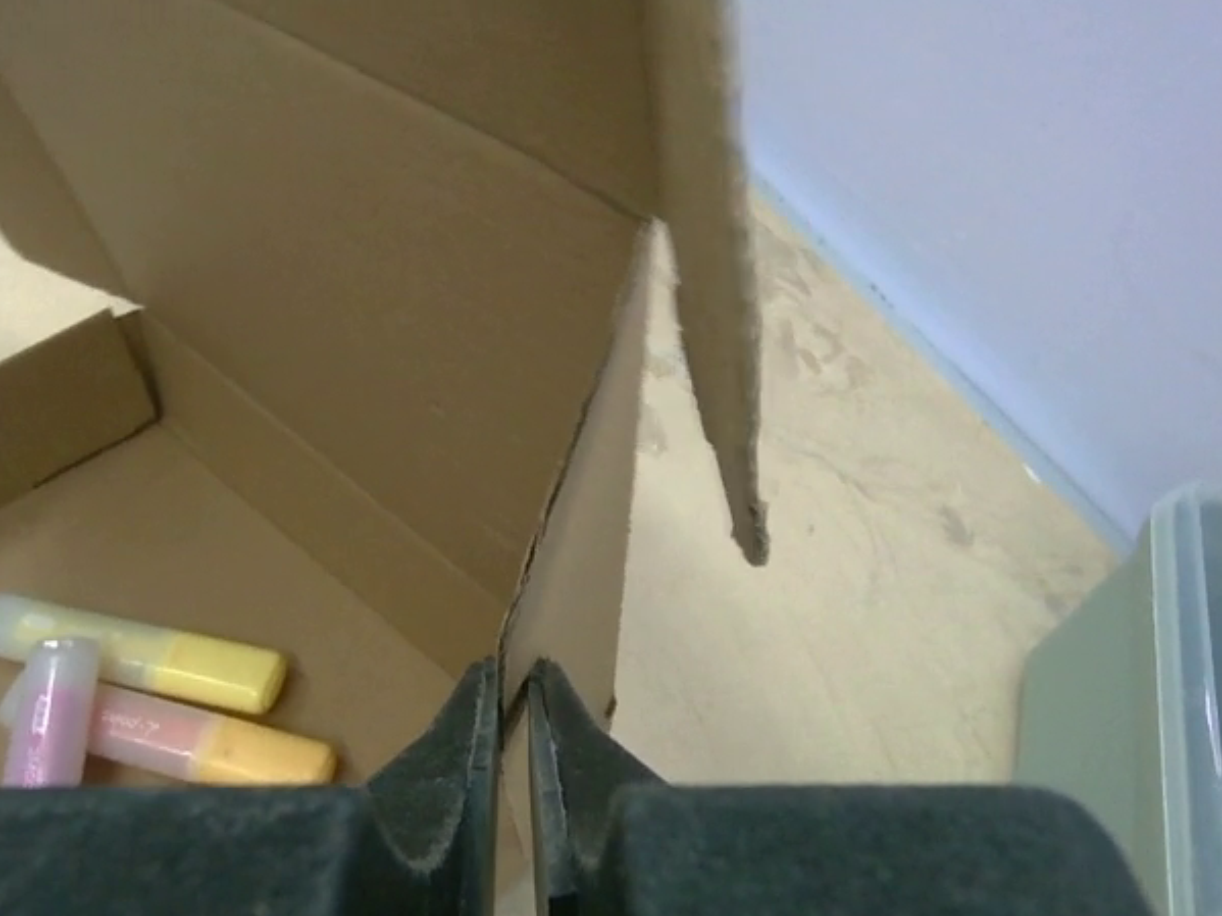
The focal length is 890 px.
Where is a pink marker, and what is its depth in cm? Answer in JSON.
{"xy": [56, 682], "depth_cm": 29.0}
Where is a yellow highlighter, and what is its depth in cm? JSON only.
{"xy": [200, 670], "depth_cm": 31.3}
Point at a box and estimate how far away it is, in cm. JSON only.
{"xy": [296, 462], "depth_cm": 31.3}
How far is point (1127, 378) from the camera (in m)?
0.45
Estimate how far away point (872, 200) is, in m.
0.55
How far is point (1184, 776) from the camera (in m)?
0.25
